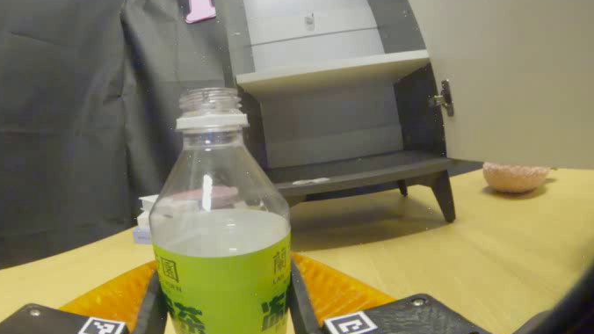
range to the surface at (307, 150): 76.1 cm
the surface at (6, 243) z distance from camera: 50.5 cm
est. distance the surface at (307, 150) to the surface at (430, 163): 37.0 cm
